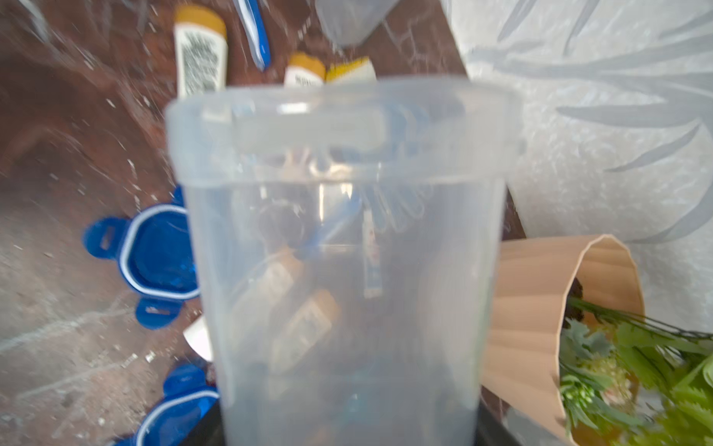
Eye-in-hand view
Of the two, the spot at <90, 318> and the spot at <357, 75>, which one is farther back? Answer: The spot at <357, 75>.
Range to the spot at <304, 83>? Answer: 0.283 m.
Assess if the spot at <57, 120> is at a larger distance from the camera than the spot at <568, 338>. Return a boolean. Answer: False
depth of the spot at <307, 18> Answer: 0.312 m.
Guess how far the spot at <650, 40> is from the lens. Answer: 0.326 m.
